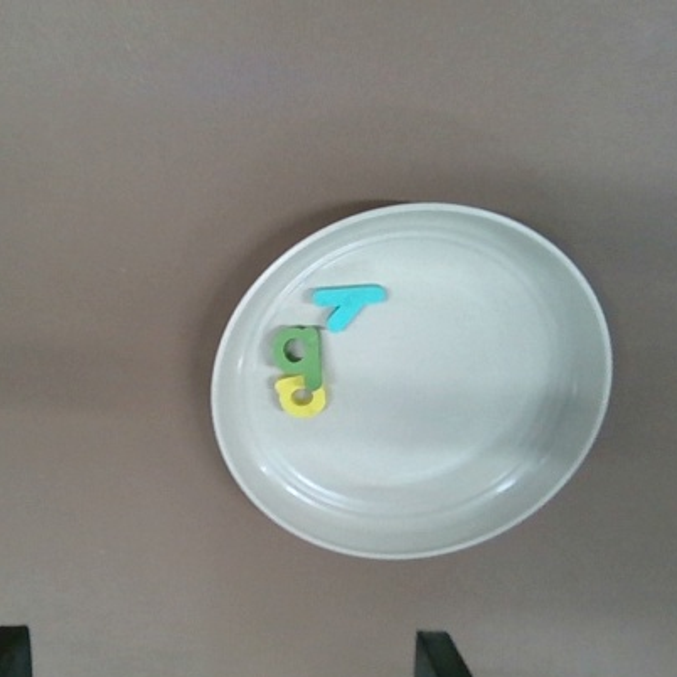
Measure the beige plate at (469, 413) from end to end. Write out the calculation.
True span ≈ 19.6 cm
Edge pixels: (211, 381), (612, 381)
Span in the image = 612 - 211 = 401 px
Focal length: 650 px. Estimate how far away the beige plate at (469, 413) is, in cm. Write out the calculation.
Distance = focal length · true span / span in the image = 650 · 19.6 / 401 = 31.8 cm
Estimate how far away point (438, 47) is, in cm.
27.2
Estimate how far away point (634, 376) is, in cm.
34.2
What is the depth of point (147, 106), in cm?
28.6
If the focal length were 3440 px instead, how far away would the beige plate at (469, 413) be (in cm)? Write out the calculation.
Distance = focal length · true span / span in the image = 3440 · 19.6 / 401 = 168.1 cm
